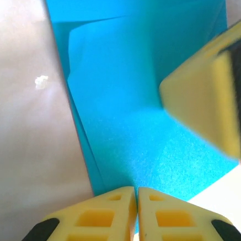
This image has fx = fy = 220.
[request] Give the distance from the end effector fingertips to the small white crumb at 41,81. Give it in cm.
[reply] The small white crumb at 41,81 is 6.0 centimeters away.
